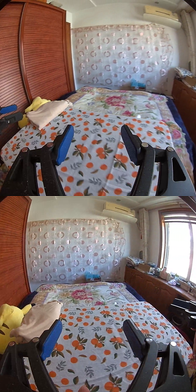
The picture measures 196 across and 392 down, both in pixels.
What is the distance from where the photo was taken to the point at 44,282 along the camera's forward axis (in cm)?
182.5

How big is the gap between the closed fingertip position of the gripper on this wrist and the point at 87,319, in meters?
0.233

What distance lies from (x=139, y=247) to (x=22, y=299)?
2.640 meters

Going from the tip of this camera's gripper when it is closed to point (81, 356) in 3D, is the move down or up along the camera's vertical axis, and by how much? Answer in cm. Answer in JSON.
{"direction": "down", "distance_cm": 12.8}

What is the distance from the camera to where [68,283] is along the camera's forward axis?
199.6 centimetres

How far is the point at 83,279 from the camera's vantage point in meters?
2.061

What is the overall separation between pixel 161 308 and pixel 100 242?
1765 mm

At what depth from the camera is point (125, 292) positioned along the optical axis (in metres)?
1.291

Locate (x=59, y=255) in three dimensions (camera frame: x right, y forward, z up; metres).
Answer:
(-0.782, 1.695, 0.806)

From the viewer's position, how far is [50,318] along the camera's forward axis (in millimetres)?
307

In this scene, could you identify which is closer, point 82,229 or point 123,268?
point 82,229

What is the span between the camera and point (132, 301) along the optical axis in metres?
1.034

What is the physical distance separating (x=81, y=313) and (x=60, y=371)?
0.256 m

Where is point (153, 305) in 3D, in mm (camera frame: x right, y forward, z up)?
(987, 1439, -201)

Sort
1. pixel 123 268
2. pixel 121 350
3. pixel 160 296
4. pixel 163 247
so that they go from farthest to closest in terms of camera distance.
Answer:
1. pixel 123 268
2. pixel 163 247
3. pixel 160 296
4. pixel 121 350

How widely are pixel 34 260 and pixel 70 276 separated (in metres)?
0.900

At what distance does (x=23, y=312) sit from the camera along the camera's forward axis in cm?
51.3

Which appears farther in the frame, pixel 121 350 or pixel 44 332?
pixel 121 350

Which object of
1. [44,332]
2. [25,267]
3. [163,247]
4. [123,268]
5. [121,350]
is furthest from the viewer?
[123,268]

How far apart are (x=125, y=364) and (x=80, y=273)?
6.460ft

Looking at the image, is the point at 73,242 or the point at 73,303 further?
the point at 73,242

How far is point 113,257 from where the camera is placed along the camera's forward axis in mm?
2002

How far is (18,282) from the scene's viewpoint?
2.397 ft

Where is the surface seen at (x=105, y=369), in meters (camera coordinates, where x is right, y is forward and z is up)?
(0.024, 0.178, -0.191)

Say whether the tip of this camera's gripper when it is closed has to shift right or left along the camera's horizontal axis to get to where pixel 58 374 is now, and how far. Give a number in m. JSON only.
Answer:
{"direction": "left", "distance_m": 0.083}

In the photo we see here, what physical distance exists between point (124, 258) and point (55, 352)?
226.1 cm

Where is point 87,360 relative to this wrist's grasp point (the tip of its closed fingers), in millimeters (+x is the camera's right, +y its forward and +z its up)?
(-18, 71, -134)
